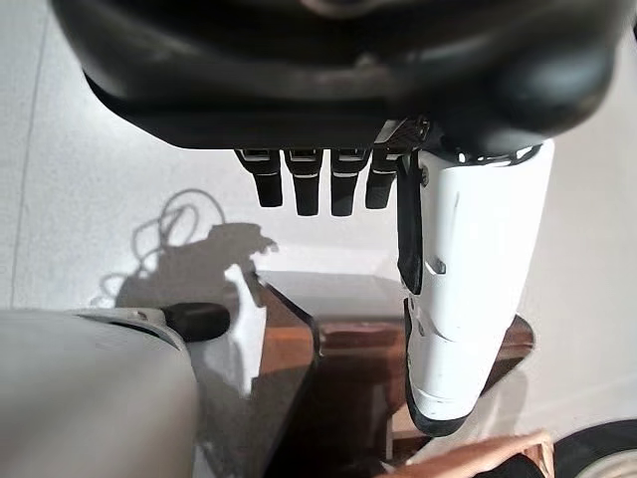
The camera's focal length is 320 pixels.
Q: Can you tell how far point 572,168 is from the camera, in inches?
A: Somewhere near 39 inches.
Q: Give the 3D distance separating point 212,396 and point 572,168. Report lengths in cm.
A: Straight line: 115 centimetres.
